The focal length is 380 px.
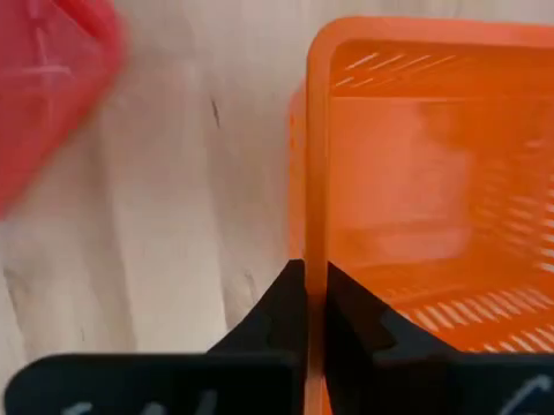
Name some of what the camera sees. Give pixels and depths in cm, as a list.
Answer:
- orange basket (465, 173): 17.3 cm

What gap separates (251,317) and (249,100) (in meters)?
0.103

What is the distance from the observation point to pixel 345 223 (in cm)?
16.8

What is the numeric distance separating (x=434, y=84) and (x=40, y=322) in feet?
0.618

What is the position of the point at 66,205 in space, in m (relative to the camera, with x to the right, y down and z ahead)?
(-0.085, -0.001, 0.152)

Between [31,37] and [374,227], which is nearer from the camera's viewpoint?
[31,37]

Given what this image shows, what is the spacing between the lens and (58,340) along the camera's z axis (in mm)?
163

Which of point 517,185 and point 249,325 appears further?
point 517,185

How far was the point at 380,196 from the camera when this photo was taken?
16.8cm

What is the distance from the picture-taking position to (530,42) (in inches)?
3.64

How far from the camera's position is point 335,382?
8.0 cm

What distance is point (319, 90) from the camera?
77 mm

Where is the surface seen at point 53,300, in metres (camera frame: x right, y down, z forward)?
(-0.095, 0.039, 0.159)

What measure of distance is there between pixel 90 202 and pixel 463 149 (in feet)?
0.536

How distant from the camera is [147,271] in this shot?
0.161 m

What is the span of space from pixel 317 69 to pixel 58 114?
0.375ft

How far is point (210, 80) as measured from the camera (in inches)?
5.85

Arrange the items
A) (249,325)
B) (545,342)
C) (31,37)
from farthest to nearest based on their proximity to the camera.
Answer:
(545,342), (31,37), (249,325)
